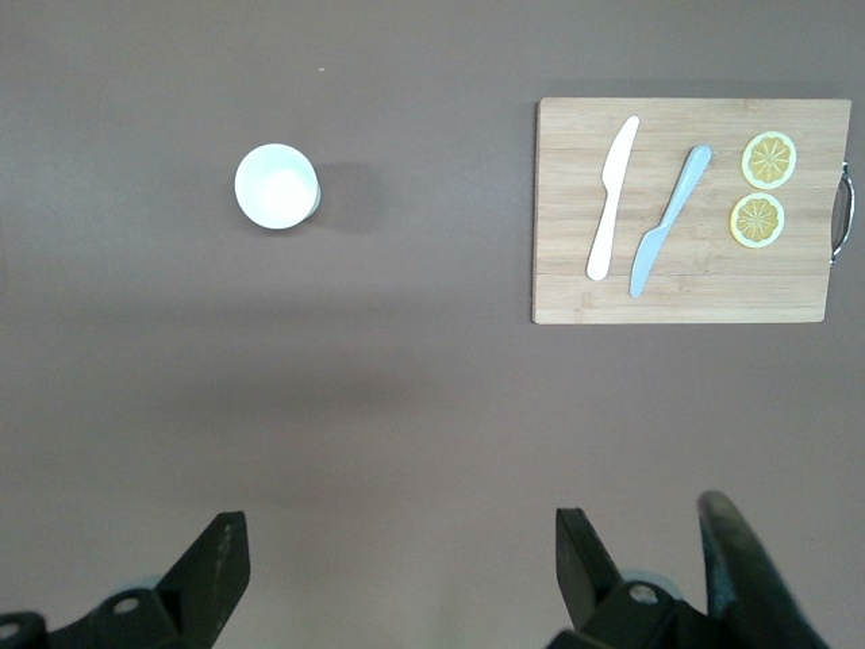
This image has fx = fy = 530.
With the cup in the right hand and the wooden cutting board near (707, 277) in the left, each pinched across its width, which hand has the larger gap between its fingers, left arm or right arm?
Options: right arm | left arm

left arm

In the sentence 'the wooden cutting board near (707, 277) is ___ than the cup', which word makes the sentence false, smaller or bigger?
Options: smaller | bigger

smaller

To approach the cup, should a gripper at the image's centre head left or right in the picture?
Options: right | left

left

